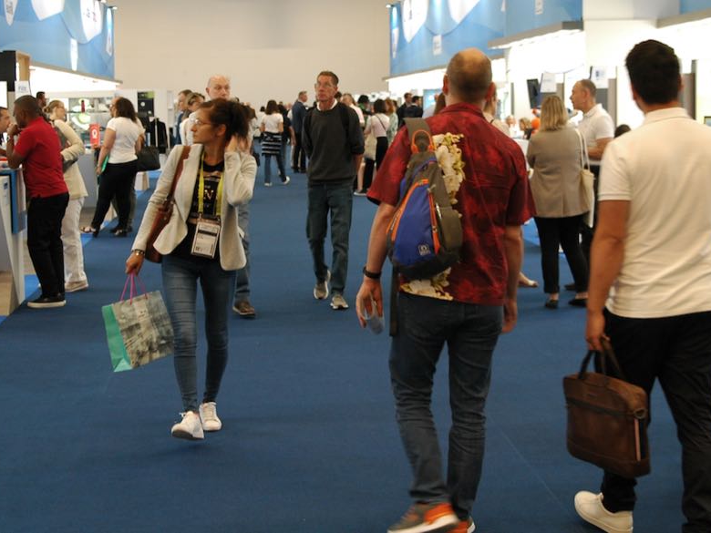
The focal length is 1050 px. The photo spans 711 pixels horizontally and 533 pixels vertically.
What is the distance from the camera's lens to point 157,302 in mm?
4113

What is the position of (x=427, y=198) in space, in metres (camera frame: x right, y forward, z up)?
(0.19, 2.74, 0.18)

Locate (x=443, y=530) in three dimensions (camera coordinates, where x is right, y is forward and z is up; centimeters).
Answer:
(24, 286, -72)

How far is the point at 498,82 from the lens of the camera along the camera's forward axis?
18.8 metres

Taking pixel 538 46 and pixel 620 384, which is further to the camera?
pixel 538 46

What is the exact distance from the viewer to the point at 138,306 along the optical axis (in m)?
4.06

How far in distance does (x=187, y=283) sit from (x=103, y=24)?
95.1 feet

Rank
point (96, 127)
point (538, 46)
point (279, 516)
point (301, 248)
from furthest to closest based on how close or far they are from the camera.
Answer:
1. point (538, 46)
2. point (96, 127)
3. point (301, 248)
4. point (279, 516)

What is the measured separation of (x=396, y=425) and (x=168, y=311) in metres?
1.05

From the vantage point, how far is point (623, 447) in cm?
277

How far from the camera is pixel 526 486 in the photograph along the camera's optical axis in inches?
140

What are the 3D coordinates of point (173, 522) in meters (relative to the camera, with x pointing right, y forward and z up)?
(-0.57, 3.29, -0.80)

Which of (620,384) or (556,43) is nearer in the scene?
(620,384)

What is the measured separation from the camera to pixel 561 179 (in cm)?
651

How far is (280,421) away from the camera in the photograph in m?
4.42

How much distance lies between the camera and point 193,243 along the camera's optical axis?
396 cm

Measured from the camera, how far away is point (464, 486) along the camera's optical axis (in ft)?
9.75

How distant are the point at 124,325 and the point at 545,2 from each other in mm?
13032

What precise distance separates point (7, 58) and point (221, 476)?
418 inches

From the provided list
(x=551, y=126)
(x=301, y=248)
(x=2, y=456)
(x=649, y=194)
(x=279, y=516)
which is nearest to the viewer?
(x=649, y=194)

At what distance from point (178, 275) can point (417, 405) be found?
4.64 ft

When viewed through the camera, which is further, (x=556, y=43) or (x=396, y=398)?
(x=556, y=43)

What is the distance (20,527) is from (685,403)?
2.04 meters
